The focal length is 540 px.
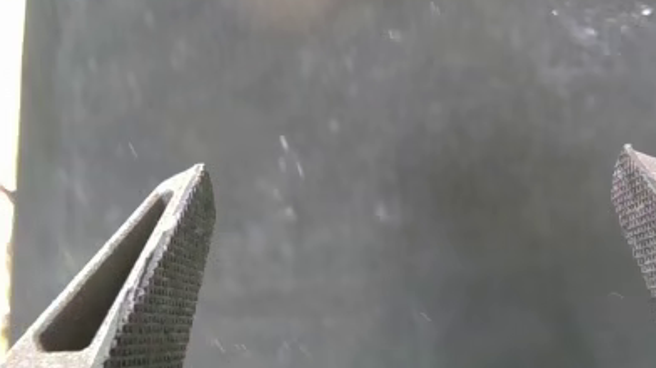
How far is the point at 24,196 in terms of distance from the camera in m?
0.442

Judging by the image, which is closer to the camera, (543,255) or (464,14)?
(543,255)

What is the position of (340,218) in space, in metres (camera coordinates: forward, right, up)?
(0.407, 0.011, -0.026)

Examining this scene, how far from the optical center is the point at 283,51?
46.4 cm

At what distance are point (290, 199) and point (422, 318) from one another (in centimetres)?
13.2

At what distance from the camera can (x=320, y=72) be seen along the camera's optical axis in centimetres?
45.2

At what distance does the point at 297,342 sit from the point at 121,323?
12.22 inches

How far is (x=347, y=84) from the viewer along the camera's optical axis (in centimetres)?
44.6

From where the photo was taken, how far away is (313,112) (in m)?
0.440

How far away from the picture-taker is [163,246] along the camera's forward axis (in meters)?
0.099

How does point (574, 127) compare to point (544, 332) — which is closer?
point (544, 332)

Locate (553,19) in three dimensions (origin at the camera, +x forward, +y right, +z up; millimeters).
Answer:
(447, 192, 140)

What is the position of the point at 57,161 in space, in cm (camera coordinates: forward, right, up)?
(45.0, -21.5, 1.8)

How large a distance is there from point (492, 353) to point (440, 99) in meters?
0.199

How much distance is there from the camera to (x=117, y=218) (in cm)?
42.7

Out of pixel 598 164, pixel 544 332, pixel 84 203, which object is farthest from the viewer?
pixel 84 203

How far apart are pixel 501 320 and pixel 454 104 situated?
0.563 feet

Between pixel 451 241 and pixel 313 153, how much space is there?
4.98 inches

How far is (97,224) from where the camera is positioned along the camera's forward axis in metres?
0.427

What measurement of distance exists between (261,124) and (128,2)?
0.585 ft

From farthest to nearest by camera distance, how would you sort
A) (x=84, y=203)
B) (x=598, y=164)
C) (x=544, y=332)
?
1. (x=84, y=203)
2. (x=598, y=164)
3. (x=544, y=332)

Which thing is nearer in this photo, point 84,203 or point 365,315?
point 365,315

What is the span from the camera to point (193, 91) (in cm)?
45.9
